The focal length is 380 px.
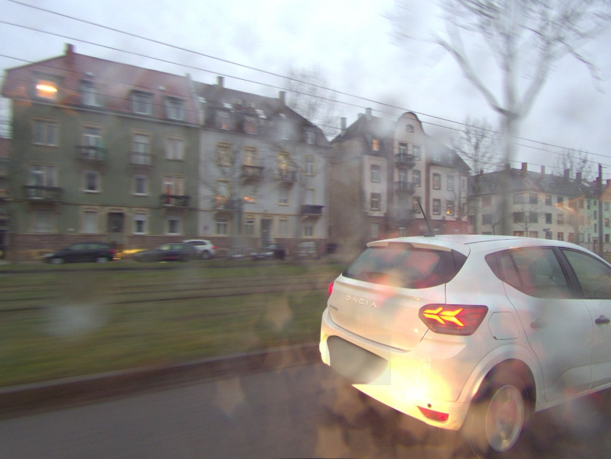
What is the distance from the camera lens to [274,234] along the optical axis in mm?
40426

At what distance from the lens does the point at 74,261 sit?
23.1 meters

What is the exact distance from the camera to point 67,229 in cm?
3173

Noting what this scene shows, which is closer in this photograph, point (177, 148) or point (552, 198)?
point (177, 148)

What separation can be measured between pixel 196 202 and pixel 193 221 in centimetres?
177

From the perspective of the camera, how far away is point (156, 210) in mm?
34972

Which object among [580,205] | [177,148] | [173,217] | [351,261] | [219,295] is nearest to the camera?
[351,261]

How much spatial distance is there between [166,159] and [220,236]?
8532 millimetres

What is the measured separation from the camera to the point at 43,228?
31125mm

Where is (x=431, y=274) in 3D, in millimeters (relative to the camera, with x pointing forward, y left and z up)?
(2339, -795, -271)

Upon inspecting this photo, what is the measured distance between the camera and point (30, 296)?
823cm

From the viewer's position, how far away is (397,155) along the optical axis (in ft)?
159

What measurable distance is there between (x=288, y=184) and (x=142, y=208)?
48.5 feet

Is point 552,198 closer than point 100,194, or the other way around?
point 100,194

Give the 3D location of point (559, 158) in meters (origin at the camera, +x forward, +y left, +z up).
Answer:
(30.98, -21.39, 5.76)

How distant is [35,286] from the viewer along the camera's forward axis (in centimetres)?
1001

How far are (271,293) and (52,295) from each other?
4803 mm

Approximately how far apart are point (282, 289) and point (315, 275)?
6.52m

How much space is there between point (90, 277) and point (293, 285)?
7.00m

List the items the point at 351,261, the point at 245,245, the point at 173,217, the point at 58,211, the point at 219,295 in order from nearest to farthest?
the point at 351,261, the point at 219,295, the point at 58,211, the point at 245,245, the point at 173,217

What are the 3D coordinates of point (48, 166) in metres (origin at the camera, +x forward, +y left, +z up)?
(31.61, 21.02, 4.94)

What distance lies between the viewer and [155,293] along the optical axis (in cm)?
871

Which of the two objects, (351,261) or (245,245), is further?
(245,245)
